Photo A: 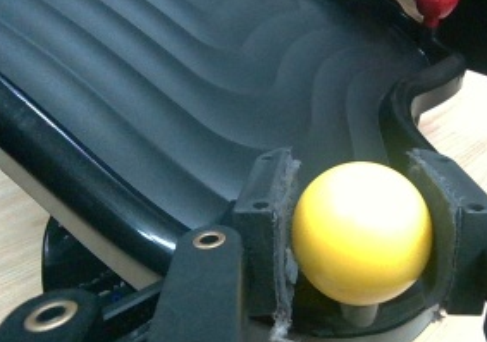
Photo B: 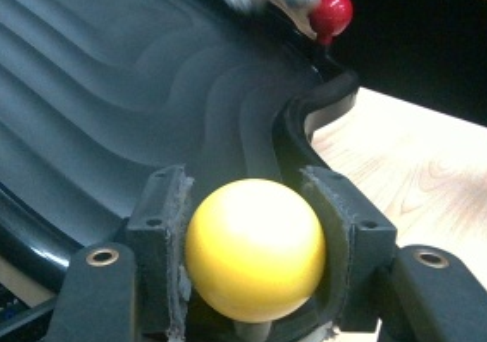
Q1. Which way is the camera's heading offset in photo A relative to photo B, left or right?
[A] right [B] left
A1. [B] left

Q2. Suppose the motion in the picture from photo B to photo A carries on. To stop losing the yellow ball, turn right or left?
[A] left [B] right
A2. [B] right

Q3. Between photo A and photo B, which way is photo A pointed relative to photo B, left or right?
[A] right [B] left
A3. [B] left

